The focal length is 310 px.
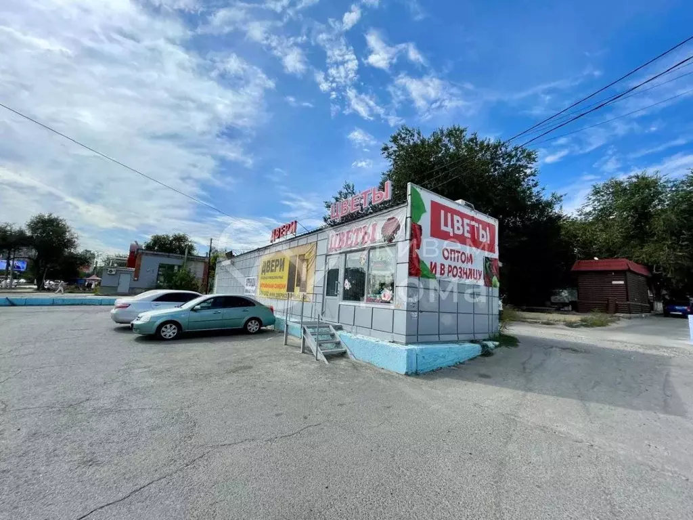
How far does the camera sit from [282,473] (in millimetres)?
2988

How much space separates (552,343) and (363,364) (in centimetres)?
677

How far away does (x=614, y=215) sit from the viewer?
30453mm

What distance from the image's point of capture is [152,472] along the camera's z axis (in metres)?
2.95

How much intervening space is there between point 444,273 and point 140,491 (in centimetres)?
707

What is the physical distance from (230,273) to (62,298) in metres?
13.6

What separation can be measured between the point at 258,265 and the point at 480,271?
10.6m

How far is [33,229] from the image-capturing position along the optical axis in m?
39.9

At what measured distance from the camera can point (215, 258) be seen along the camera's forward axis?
37.2 metres

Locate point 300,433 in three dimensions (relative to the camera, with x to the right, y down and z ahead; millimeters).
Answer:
(-561, 2133, 3848)

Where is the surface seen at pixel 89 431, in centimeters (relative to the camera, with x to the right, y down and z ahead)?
(-306, 204, 373)

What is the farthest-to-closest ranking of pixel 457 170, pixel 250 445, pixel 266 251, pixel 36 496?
1. pixel 457 170
2. pixel 266 251
3. pixel 250 445
4. pixel 36 496

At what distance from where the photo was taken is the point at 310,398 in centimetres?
508

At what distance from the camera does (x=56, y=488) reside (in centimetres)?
268

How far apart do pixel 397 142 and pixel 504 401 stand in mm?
21827

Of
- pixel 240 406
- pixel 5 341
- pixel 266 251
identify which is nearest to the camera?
pixel 240 406

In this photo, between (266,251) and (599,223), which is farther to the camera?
(599,223)

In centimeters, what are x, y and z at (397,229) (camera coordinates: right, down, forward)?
(126, -76, 771)

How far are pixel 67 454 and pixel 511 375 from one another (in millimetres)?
7291

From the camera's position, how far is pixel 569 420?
444cm

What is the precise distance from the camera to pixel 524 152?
23.2 metres

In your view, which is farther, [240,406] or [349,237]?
[349,237]

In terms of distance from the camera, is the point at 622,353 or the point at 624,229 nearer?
the point at 622,353
